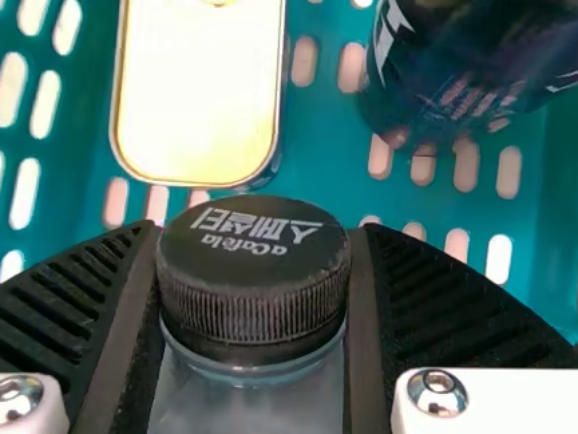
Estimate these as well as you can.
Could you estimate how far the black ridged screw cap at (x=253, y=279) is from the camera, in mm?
97 millimetres from the camera.
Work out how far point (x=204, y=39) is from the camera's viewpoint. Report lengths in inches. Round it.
I'd say 7 inches.
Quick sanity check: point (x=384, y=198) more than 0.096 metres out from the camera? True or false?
true
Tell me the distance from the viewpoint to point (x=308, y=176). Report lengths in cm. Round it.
Around 22 centimetres.
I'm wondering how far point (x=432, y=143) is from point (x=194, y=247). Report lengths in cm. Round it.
Roughly 11 centimetres.
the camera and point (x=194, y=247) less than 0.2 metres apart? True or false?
true
